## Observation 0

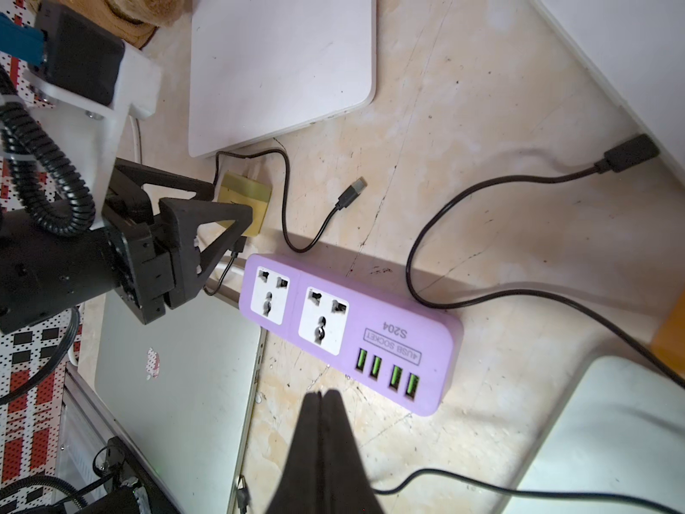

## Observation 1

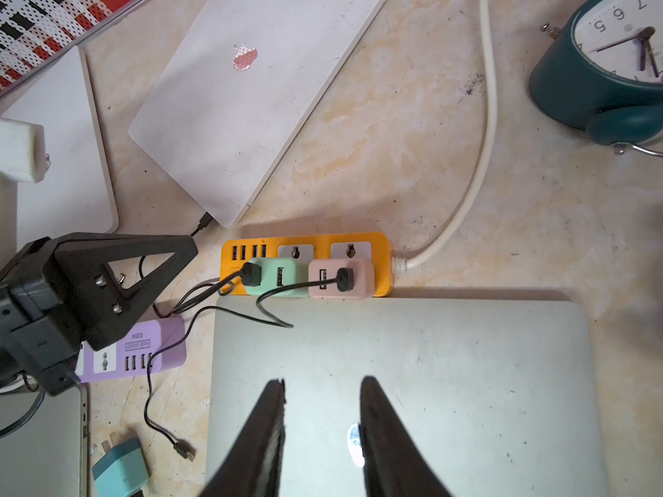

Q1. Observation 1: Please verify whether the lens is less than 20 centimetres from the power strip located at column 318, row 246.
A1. No

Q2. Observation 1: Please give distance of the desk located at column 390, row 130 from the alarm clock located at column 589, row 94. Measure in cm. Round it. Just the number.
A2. 14

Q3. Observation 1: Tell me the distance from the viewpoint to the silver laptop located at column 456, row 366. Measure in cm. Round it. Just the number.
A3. 22

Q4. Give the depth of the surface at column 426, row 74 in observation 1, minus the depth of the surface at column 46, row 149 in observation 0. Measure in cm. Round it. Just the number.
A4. 15

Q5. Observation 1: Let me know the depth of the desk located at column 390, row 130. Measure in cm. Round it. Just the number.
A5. 27

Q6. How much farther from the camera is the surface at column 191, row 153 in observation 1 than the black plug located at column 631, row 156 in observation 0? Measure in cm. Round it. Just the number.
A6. 18

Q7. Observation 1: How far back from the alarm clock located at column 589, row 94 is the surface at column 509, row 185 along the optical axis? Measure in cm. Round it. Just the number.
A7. 4

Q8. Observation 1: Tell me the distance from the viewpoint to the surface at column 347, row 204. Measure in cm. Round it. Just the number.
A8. 27

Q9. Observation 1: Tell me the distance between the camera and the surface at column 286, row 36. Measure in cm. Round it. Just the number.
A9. 30

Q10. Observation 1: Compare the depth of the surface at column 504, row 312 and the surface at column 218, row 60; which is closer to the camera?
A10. surface at column 504, row 312

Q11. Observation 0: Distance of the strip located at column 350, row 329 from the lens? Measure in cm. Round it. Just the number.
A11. 18

